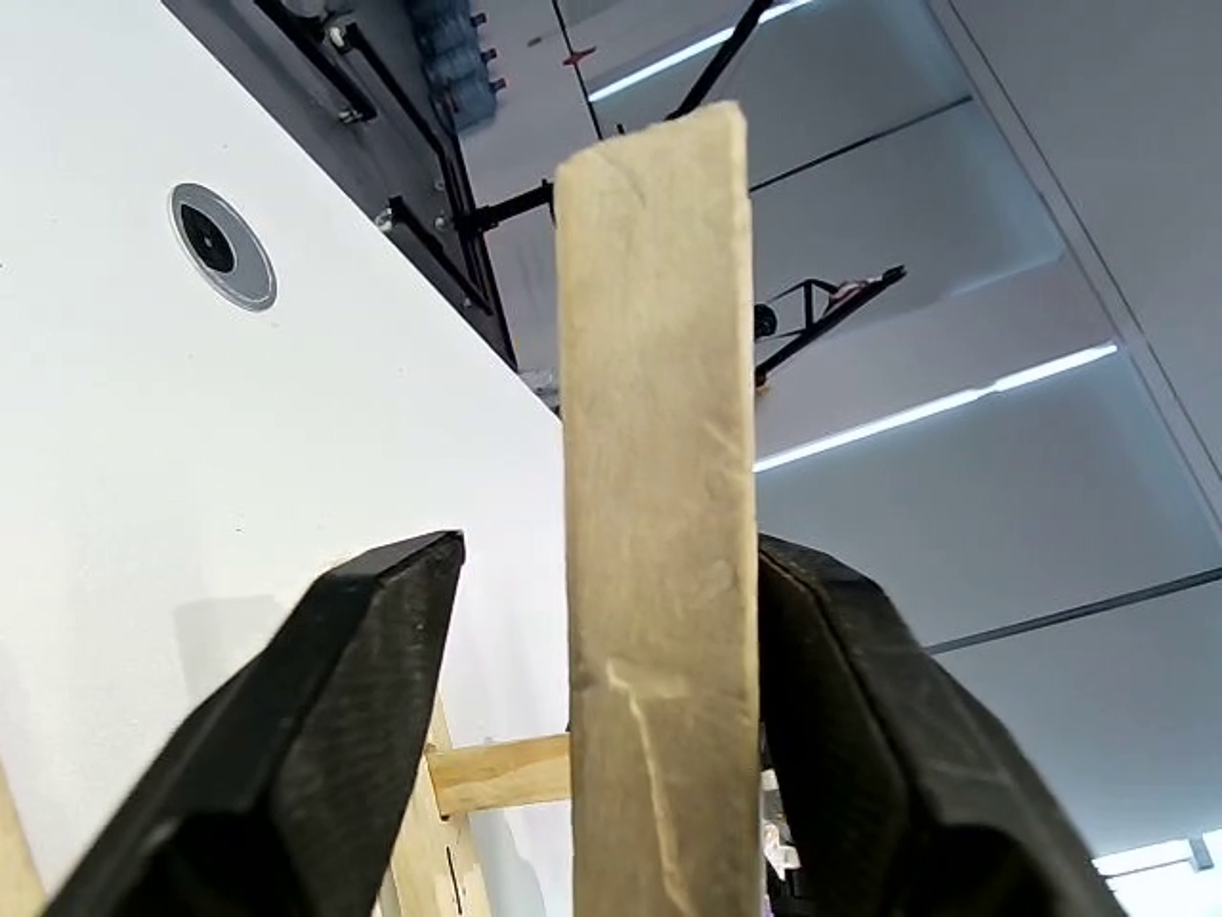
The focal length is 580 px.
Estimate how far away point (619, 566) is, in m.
0.071
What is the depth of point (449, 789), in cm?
26.3
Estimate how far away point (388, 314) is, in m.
0.416
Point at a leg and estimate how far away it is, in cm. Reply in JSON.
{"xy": [659, 480], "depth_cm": 7.1}
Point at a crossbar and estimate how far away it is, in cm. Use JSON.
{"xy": [501, 770], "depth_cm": 26.0}
